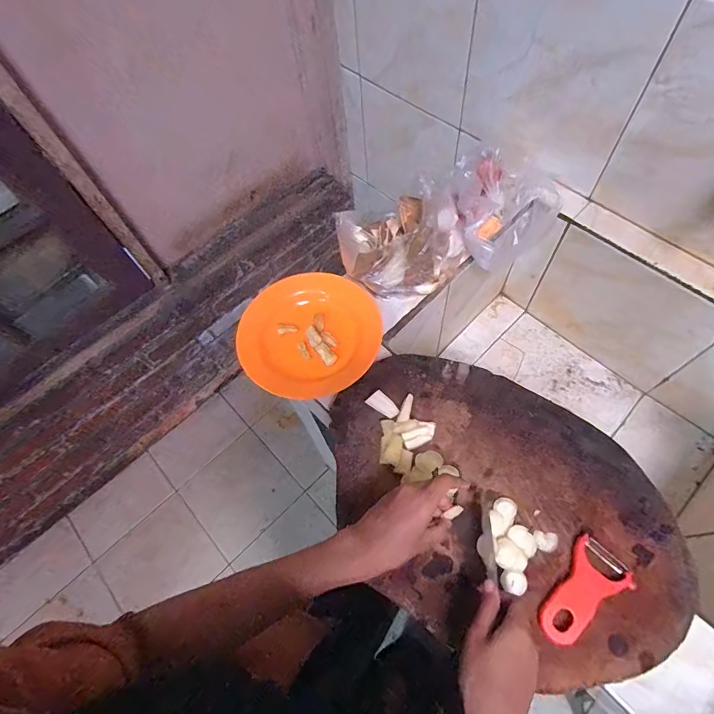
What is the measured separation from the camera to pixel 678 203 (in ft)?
2.083

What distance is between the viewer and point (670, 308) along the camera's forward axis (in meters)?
0.668

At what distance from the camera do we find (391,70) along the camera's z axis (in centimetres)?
86.7

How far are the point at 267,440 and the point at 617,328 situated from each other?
1.048 meters

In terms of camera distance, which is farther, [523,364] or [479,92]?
[523,364]

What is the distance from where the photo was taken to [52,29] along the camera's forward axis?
0.713 meters

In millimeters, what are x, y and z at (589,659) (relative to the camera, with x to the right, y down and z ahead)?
(235, 306, 414)

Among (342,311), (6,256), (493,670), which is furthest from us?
(6,256)

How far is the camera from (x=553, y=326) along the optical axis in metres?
0.913

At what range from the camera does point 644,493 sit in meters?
0.484

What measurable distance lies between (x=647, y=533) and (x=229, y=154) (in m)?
1.159

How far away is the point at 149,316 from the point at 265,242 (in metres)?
0.371

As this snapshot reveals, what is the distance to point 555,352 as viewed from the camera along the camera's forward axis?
901 mm

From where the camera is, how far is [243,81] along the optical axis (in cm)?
102.9

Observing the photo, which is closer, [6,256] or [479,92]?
[479,92]

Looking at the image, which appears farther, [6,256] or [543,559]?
[6,256]

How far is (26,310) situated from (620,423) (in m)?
1.270

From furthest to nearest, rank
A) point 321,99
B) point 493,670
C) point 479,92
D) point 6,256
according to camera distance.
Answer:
1. point 321,99
2. point 6,256
3. point 479,92
4. point 493,670

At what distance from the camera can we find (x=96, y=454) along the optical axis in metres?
1.226

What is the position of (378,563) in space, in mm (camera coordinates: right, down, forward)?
(20, 189, 380)

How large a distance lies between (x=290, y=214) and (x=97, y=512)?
3.542 ft

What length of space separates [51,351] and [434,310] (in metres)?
0.888

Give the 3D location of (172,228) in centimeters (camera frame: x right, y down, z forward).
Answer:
(-47.0, -32.8, 107.1)
